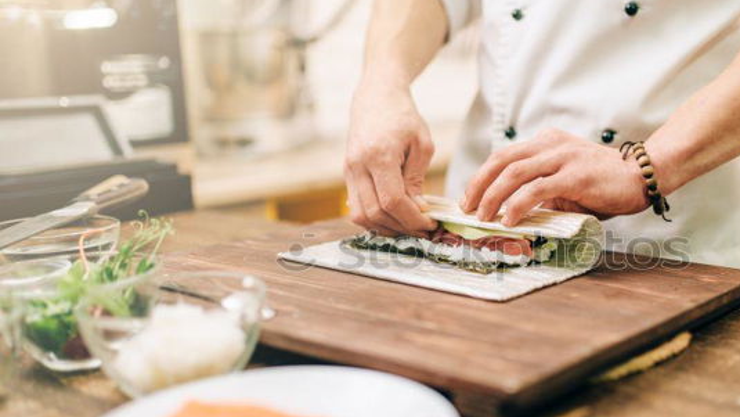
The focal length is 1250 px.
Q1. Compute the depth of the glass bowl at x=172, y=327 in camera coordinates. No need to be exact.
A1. Its depth is about 85 cm.

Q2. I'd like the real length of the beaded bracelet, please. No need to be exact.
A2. Estimated 8 cm.

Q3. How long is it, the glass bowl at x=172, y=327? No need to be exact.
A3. 12 cm.

